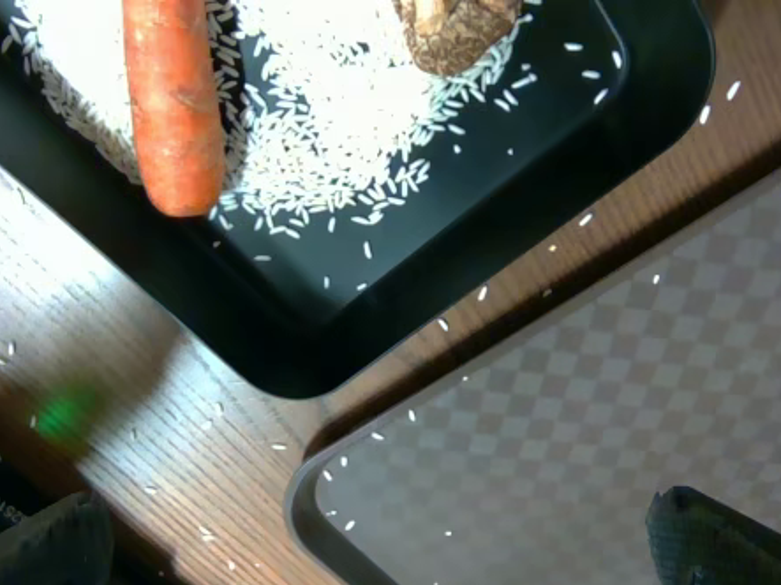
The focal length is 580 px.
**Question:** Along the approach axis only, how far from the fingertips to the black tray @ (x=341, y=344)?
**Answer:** 131 millimetres

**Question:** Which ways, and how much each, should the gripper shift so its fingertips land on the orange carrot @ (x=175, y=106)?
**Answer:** Left: 64 millimetres, up: 53 millimetres and forward: 118 millimetres

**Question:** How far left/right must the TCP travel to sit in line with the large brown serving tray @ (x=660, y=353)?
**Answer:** Right: 125 millimetres

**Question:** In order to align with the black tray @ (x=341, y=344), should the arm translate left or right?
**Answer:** Left

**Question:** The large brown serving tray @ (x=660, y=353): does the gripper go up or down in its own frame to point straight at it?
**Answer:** Down

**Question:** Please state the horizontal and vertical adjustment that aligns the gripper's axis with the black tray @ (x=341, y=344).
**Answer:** Left: 16 millimetres and down: 38 millimetres

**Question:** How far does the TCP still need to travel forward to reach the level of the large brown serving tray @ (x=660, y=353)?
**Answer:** 152 millimetres

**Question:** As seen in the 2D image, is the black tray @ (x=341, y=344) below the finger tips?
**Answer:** No

